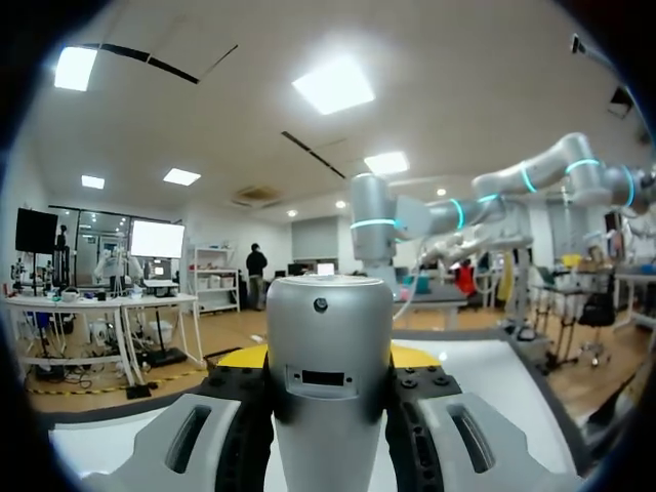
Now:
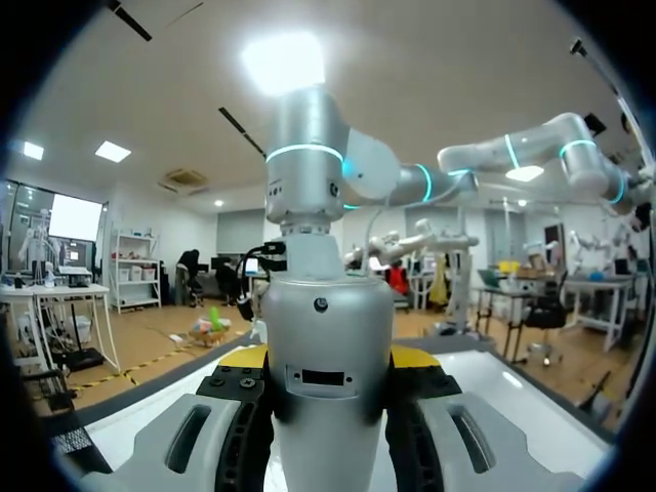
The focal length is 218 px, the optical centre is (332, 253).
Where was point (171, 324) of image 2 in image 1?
[251, 326]
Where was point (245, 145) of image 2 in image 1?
[311, 160]
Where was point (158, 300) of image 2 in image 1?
[237, 305]
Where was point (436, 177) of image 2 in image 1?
[467, 207]
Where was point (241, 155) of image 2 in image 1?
[309, 169]
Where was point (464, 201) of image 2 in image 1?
[493, 221]
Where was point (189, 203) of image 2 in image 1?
[262, 215]
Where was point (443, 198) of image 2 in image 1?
[476, 221]
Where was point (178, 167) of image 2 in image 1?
[249, 184]
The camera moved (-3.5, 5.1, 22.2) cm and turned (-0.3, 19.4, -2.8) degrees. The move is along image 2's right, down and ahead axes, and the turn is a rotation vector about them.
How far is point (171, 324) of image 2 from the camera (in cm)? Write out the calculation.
Same point in image 1: (251, 326)
Lens distortion: too large to triangulate
Depth ≈ 255.4 cm
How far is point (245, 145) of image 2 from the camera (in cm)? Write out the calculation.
Same point in image 1: (311, 160)
Lens distortion: too large to triangulate
Depth ≈ 259.9 cm
